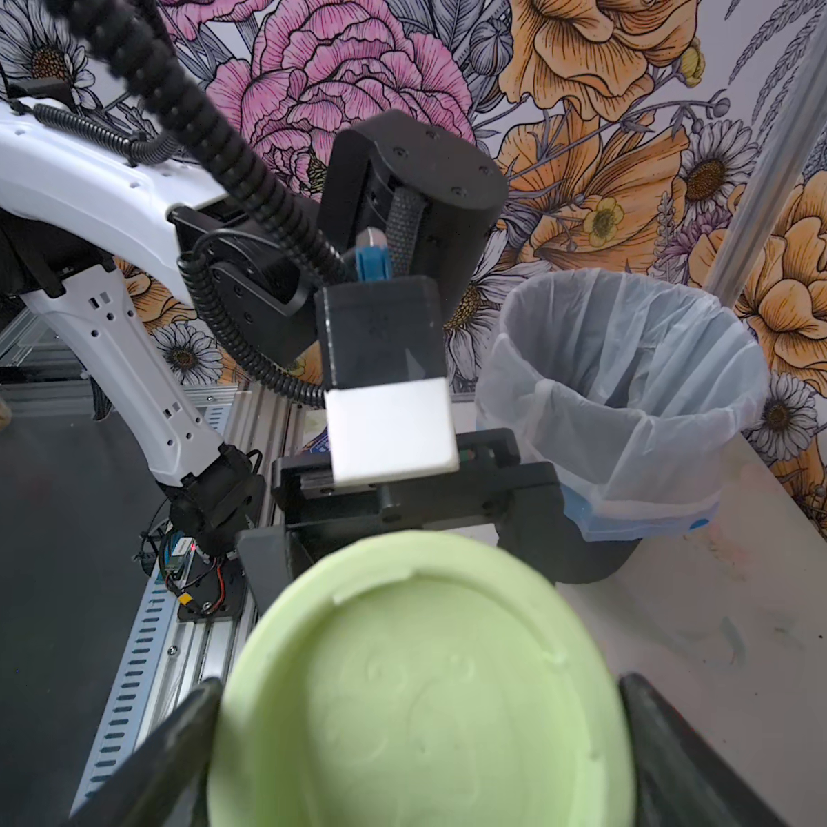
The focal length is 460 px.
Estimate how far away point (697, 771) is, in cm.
6.8
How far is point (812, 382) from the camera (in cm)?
61.8
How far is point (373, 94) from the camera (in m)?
0.554
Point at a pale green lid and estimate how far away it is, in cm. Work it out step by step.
Location: (420, 701)
Edge pixels: (229, 679), (613, 679)
Span in pixels = 613 − 229 = 384 px
Real span ≈ 6.9 cm
Distance from the camera = focal length × real span / span in pixels = 460 × 6.9 / 384 = 8.3 cm
